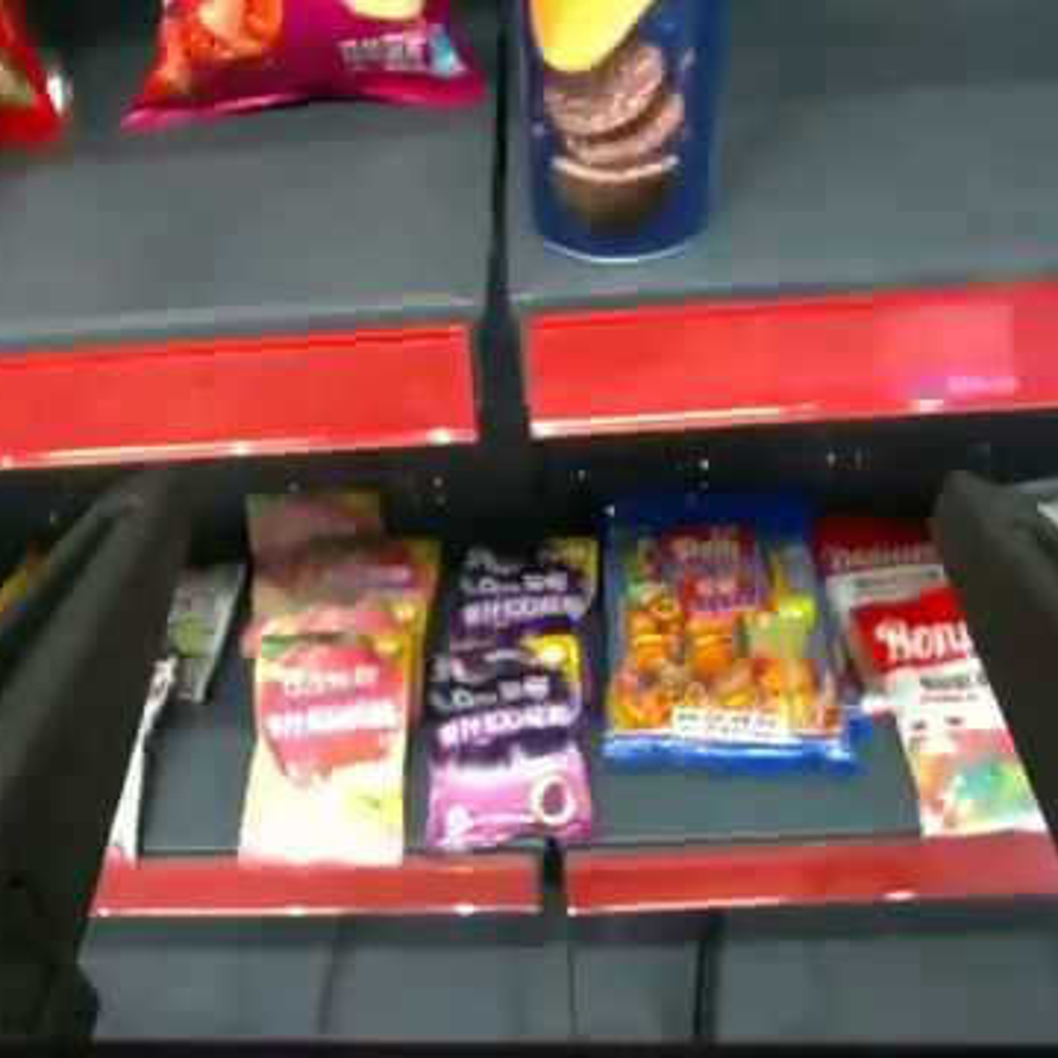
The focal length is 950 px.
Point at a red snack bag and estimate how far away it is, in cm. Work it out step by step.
Position in the image: (251, 54)
Edges: (156, 62), (455, 43)
Span in pixels = sqrt((455 - 156)^2 + (62 - 43)^2) = 300 px
True span: about 13.9 cm
Distance from the camera = focal length * true span / span in pixels = 950 * 13.9 / 300 = 44.0 cm
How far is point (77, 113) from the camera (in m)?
0.474
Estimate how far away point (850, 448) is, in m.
0.757
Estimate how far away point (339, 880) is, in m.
0.628
